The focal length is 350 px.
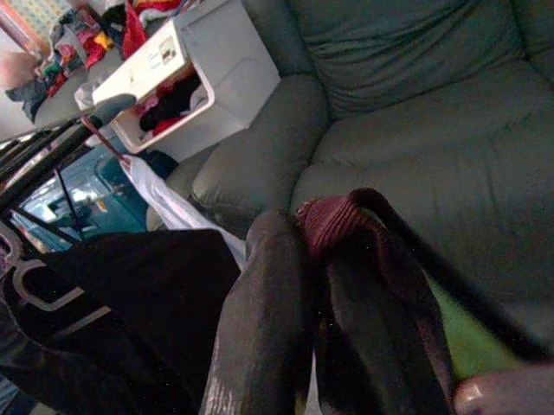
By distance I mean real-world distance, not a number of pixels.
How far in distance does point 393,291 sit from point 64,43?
1.723 m

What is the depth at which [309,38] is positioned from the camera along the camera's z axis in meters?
0.998

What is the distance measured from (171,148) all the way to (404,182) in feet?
2.064

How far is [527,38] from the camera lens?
82.1 centimetres

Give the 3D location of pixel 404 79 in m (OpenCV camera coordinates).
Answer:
(0.318, -0.326, 0.894)

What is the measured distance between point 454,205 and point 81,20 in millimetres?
1522

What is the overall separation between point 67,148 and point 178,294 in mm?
243

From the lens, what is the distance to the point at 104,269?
0.367m

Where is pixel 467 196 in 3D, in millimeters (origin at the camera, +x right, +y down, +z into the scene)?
(308, -16, 573)

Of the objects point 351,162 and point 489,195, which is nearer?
point 489,195

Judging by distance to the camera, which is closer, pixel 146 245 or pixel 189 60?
pixel 146 245

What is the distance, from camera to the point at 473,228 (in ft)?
1.901

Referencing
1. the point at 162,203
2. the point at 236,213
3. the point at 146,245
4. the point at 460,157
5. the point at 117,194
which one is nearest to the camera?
the point at 146,245

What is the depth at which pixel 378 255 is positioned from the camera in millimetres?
67

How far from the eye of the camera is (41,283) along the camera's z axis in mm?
409

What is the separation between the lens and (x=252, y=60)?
953 mm

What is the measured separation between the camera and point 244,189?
2.447ft

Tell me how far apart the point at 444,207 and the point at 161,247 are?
0.461 m

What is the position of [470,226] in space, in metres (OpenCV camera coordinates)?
(0.316, 0.034, 0.580)

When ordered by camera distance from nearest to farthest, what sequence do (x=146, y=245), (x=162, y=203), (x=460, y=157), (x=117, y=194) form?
(x=146, y=245) → (x=162, y=203) → (x=460, y=157) → (x=117, y=194)

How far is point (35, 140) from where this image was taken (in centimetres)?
54.9

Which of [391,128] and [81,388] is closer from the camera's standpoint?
[81,388]

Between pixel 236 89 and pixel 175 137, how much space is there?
0.681ft
